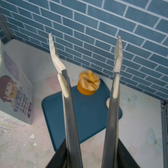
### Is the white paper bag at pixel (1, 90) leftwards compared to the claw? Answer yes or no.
Yes.

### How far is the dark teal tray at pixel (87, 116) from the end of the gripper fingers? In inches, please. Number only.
16.5

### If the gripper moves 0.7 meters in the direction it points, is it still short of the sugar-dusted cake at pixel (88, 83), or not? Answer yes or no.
No.

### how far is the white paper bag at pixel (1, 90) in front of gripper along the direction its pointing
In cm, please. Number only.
18.4

